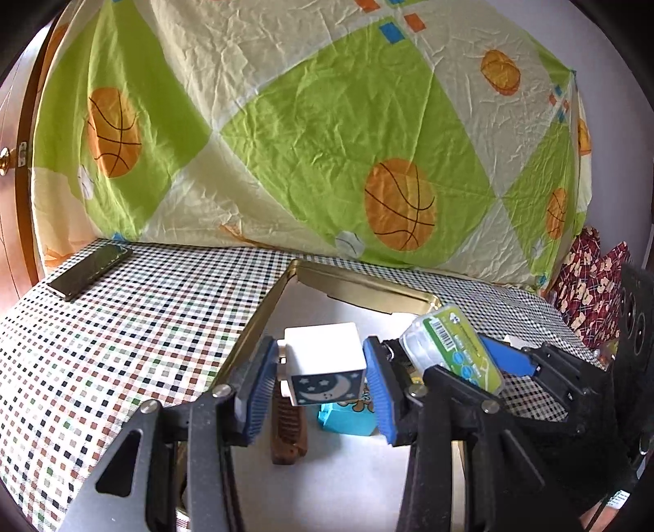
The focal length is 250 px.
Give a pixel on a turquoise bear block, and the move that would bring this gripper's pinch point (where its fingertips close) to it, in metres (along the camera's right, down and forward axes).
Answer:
(347, 420), offset (0.019, 0.062, 0.022)

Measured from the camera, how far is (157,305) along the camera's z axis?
0.25m

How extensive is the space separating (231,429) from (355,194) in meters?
0.37

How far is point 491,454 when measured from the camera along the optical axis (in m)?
0.04

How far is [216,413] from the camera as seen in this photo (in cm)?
6.5

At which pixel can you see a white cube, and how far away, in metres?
[325,368], 0.110 metres

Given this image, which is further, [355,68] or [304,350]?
[355,68]

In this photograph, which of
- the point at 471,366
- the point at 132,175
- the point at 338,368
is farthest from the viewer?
the point at 132,175

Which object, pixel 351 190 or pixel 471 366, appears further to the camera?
pixel 351 190

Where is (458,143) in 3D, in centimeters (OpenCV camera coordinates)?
(24.9, -24.5, 35.1)

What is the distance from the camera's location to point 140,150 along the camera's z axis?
0.28 meters

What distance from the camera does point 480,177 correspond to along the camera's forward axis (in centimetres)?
38.8

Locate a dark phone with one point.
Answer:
[90, 270]

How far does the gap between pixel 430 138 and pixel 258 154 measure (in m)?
0.28

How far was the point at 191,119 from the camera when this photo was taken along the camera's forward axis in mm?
288

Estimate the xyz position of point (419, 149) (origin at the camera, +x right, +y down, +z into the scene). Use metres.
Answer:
(0.166, -0.215, 0.350)

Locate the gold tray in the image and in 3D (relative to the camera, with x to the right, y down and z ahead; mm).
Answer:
(259, 326), at (-55, 43, 222)

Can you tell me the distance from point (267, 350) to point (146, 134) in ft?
1.29

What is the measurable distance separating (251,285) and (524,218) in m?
0.63

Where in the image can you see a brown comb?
[288, 426]

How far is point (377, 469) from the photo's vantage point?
13.6cm

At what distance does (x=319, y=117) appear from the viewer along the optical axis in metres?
0.31
